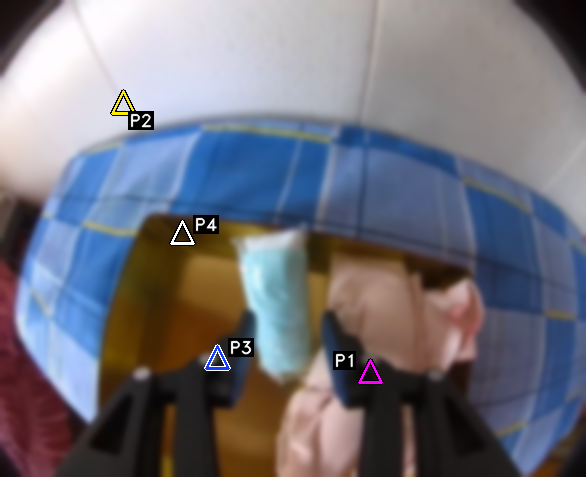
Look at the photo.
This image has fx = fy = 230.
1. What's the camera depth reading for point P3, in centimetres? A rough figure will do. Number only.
8
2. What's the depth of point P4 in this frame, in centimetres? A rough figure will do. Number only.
20
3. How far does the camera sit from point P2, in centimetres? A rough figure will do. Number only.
21
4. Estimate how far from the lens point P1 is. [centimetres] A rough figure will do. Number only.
7
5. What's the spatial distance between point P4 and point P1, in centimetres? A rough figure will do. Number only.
19
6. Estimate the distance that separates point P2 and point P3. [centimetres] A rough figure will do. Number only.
37
